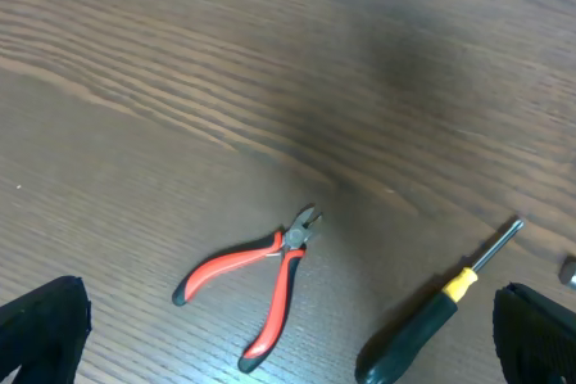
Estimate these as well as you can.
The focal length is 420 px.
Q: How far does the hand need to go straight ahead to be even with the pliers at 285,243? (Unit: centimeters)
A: 15.4 cm
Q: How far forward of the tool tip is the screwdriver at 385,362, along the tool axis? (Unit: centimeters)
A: 10.0 cm
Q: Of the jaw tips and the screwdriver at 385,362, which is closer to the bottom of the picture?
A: the screwdriver at 385,362
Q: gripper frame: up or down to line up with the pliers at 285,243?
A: down
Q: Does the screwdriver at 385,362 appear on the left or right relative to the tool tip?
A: right
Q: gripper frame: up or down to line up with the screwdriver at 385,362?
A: down
